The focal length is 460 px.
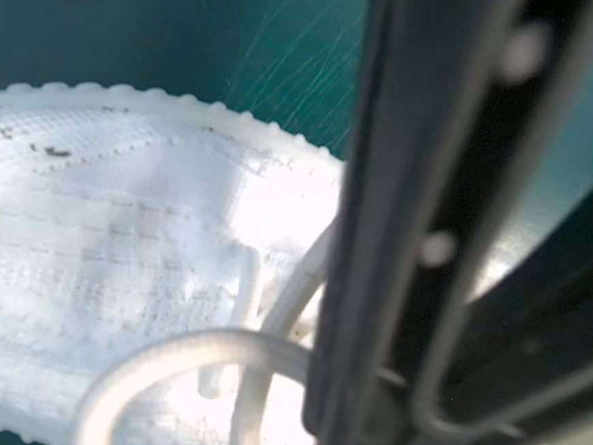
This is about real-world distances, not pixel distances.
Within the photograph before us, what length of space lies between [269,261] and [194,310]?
2.1 centimetres

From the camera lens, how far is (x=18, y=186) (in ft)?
0.332

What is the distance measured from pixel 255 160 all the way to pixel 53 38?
0.075 m

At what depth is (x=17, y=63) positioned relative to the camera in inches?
5.23

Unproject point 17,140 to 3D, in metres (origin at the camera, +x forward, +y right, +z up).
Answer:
(0.101, -0.062, 0.016)

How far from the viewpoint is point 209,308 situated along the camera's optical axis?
0.352 feet

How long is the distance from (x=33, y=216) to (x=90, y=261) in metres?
0.015

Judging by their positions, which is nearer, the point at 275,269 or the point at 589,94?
the point at 275,269

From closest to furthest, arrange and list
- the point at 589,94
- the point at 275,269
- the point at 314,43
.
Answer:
the point at 275,269 < the point at 314,43 < the point at 589,94

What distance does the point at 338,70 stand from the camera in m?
0.156

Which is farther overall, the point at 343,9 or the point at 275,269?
the point at 343,9

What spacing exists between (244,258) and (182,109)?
37 millimetres

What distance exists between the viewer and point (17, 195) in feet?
0.331

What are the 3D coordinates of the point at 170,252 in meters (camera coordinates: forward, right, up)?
(0.107, -0.030, -0.007)

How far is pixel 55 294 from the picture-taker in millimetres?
100

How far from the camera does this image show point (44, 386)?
0.096 meters

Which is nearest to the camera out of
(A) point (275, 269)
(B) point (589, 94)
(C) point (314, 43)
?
(A) point (275, 269)

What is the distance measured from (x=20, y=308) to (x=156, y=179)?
0.132 ft

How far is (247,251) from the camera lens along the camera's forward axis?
11.0cm

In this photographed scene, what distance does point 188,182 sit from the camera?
0.109m

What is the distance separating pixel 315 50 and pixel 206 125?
5.9cm

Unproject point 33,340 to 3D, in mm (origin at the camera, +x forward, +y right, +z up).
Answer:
(97, -59, -25)
